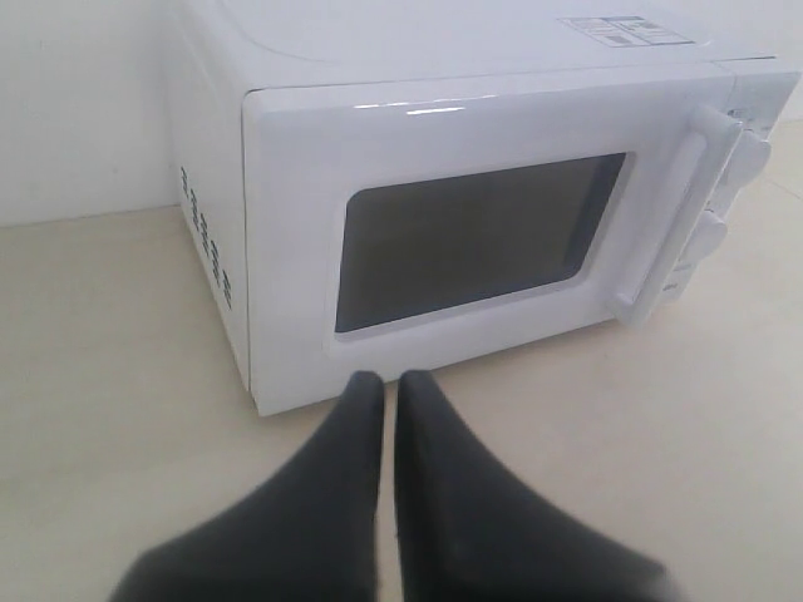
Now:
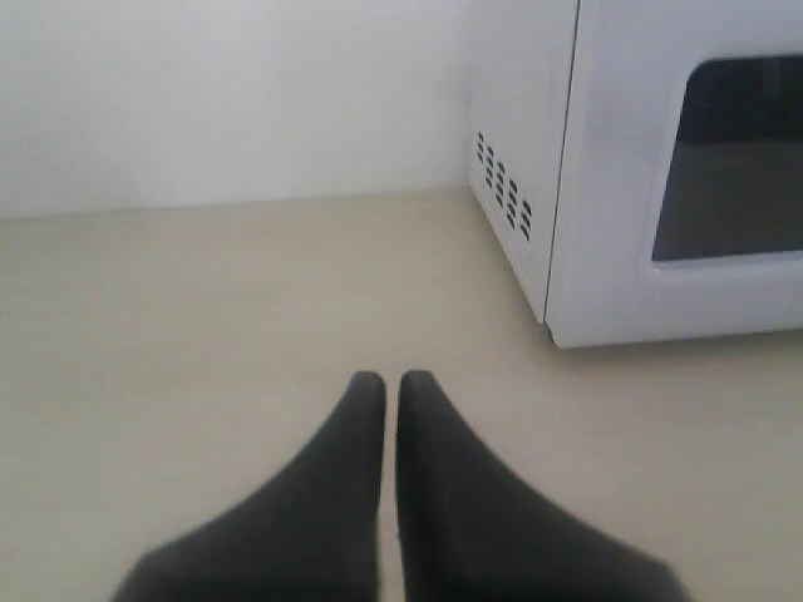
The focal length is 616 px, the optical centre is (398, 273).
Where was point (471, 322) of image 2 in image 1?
[181, 389]
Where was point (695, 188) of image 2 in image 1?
[364, 279]
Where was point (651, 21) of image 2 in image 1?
[306, 163]
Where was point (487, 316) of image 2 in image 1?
[198, 379]
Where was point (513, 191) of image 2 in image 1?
[215, 253]
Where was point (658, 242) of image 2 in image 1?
[339, 318]
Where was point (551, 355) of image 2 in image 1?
[259, 417]
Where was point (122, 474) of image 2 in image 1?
out of view
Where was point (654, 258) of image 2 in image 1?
[337, 331]
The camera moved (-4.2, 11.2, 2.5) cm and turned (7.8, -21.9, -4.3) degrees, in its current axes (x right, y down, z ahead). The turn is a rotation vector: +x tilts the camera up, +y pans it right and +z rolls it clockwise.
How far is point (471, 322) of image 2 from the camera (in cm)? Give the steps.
Match in image 1: (181, 389)
Lens distortion: small
Corrected for the turn = (181, 389) rotated by (-7.8, 21.9, 4.3) degrees = (411, 462)
Shift in y = 462 − 322 = 140 px
Pixels from centre = 462 − 273 = 189 px
Depth = (focal length × move down − pixels from centre × move ahead) / shift = (616 × 11.2 − 189 × 2.5) / 140 = (6899.2 − 472.5) / 140 = 6426.7 / 140 = 45.9 cm
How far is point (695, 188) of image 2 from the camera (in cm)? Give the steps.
Match in image 1: (364, 279)
Lens distortion: small
Corrected for the turn = (364, 279) rotated by (-7.8, 21.9, 4.3) degrees = (604, 374)
Shift in y = 374 − 188 = 186 px
Pixels from centre = 374 − 273 = 101 px
Depth = (focal length × move down − pixels from centre × move ahead) / shift = (616 × 11.2 − 101 × 2.5) / 186 = (6899.2 − 252.5) / 186 = 6646.7 / 186 = 35.7 cm
